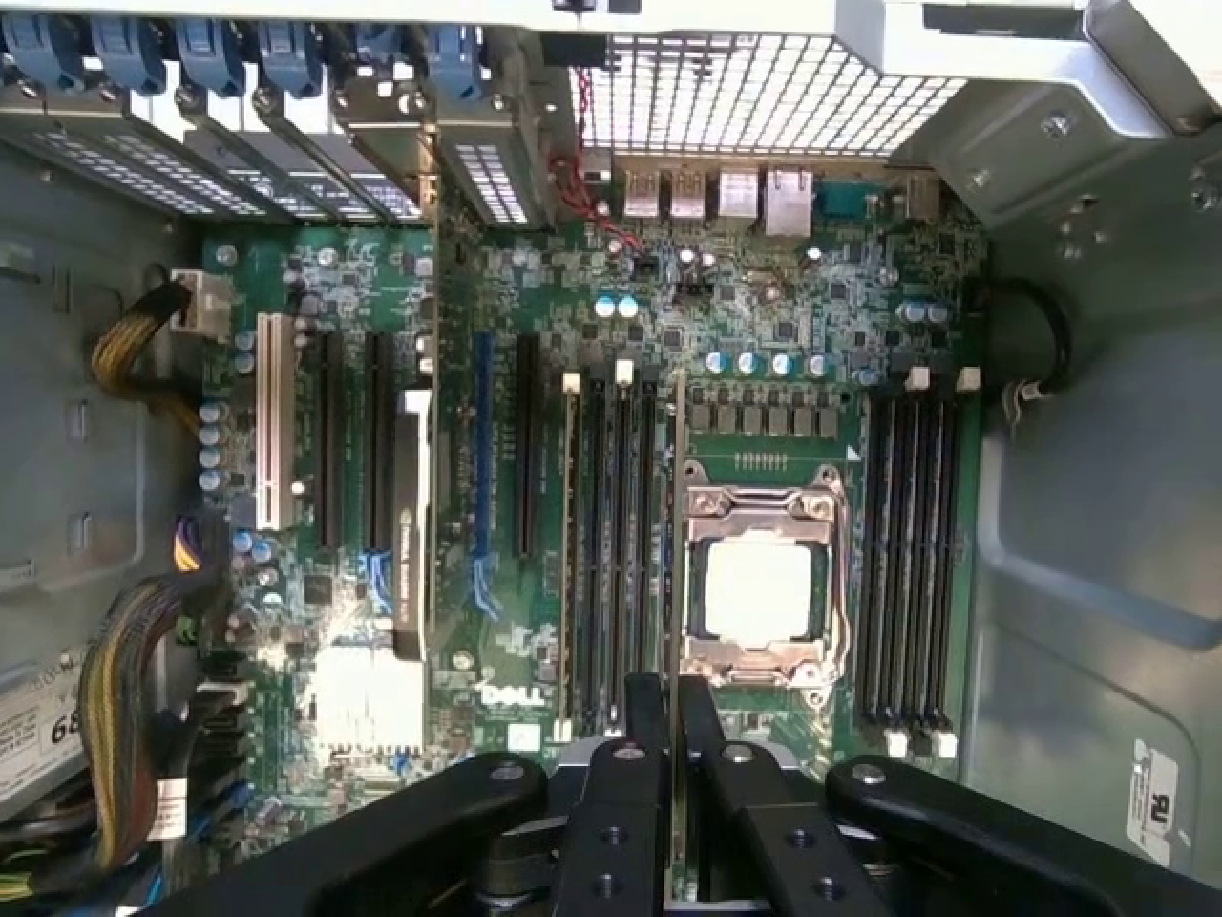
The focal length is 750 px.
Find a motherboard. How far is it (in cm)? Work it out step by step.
Pixel: (520, 469)
Edge pixels: (229, 528), (971, 499)
Apparent size = √((971 − 229)² + (528 − 499)²) = 743 px
Physical size ≈ 30.6 cm
Distance = focal length × physical size / apparent size = 750 × 30.6 / 743 = 30.9 cm
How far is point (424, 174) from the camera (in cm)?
23.6
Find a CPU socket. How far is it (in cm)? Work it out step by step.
Pixel: (766, 621)
Edge pixels: (764, 682), (767, 487)
Apparent size = √((767 − 764)² + (682 − 487)²) = 195 px
Physical size ≈ 8.1 cm
Distance = focal length × physical size / apparent size = 750 × 8.1 / 195 = 31.2 cm
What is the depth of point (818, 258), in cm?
29.6
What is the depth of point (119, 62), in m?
0.182
